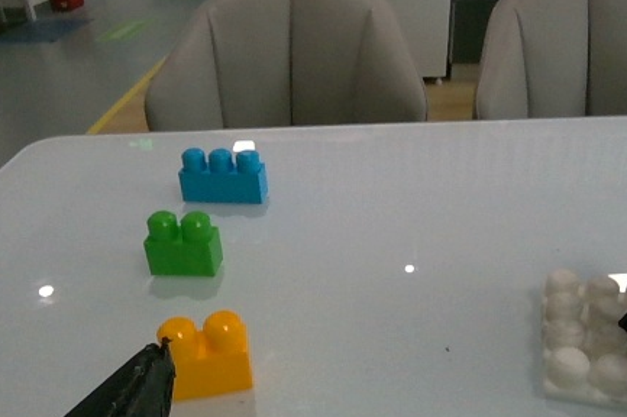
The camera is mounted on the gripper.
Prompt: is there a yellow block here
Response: Yep.

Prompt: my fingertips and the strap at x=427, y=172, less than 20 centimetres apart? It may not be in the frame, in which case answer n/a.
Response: n/a

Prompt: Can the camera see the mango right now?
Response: Nope.

